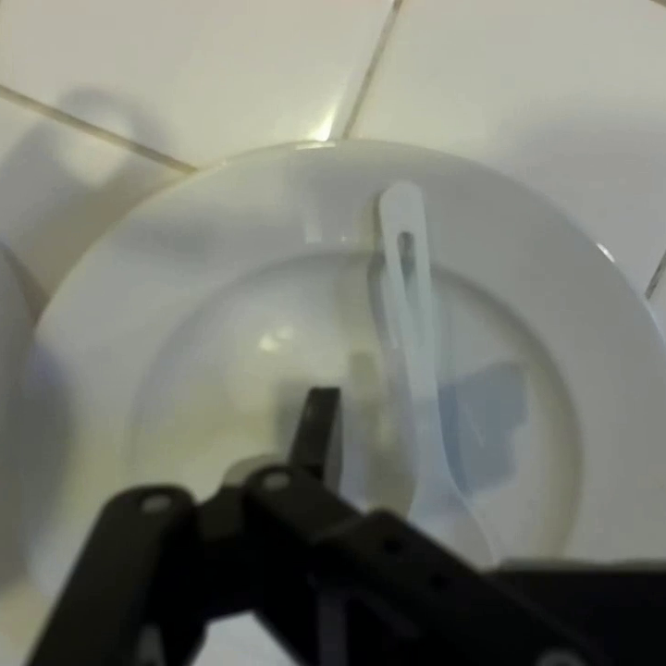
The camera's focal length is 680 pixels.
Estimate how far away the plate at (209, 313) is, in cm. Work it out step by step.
True span ≈ 19.6 cm
Edge pixels: (26, 378), (661, 340)
Span in the image = √((661 − 26)² + (378 − 340)²) = 636 px
Depth = focal length × true span ÷ span in the image = 680 × 19.6 ÷ 636 = 21.0 cm
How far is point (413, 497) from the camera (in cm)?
21.7
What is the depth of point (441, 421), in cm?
22.2
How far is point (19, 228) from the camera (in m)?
0.221
